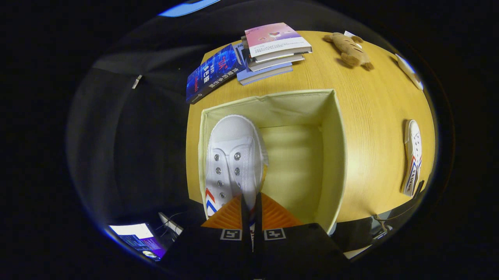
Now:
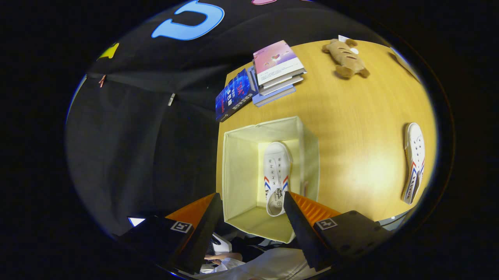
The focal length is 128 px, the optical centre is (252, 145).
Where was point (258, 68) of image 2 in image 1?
[250, 42]
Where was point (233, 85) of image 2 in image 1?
[213, 61]
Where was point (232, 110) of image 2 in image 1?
[209, 88]
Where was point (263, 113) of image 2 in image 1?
[249, 92]
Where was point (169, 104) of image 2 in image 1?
[133, 87]
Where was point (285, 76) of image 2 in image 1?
[286, 52]
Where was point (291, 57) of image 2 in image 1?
[294, 36]
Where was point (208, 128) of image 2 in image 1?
[175, 115]
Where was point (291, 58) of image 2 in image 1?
[294, 36]
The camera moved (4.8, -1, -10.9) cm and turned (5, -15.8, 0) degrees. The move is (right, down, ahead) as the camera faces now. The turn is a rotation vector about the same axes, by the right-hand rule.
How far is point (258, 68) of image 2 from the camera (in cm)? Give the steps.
In image 1: (250, 42)
Lens distortion: too large to triangulate
Depth by eye ≈ 38.0 cm
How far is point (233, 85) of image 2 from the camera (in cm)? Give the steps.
In image 1: (213, 61)
Lens distortion: too large to triangulate
Depth by eye ≈ 50.7 cm
